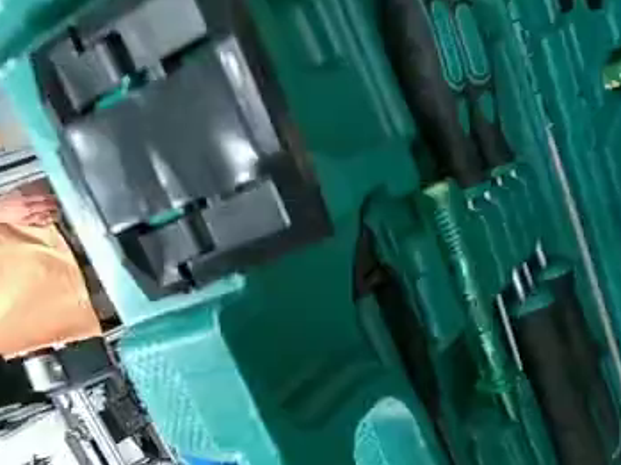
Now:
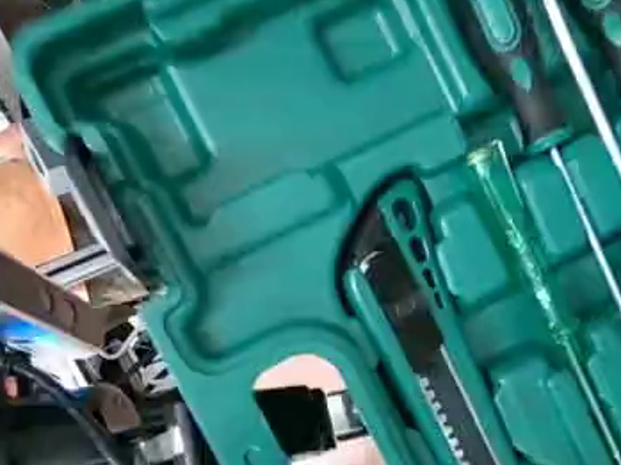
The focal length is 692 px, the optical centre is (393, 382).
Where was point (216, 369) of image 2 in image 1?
moved
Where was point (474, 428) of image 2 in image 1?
moved
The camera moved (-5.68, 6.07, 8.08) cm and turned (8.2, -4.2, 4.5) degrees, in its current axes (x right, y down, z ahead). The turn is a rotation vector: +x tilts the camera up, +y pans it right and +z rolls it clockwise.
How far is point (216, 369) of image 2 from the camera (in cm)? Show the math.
Match in image 1: it moved, so can't triangulate
Estimated depth ≈ 21.4 cm
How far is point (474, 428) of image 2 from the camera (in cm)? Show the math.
Match in image 1: it moved, so can't triangulate
Estimated depth ≈ 23.6 cm
